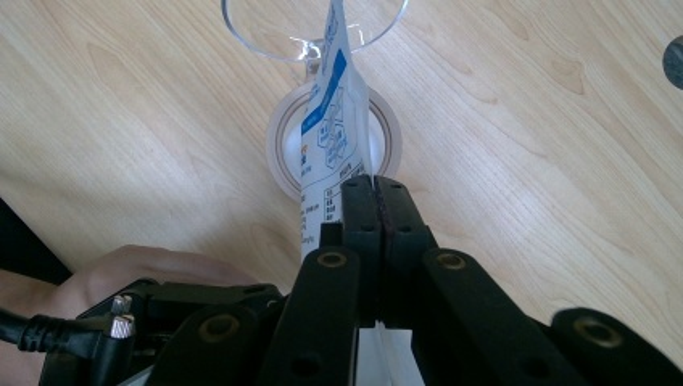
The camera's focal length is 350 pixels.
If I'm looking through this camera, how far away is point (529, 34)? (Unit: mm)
299 millimetres
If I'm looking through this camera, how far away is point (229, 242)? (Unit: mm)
293 millimetres
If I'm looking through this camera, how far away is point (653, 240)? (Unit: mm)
303 millimetres
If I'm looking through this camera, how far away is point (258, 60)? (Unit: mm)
293 millimetres
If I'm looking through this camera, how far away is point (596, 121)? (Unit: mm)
301 millimetres
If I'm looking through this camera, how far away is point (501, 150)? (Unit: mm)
299 millimetres
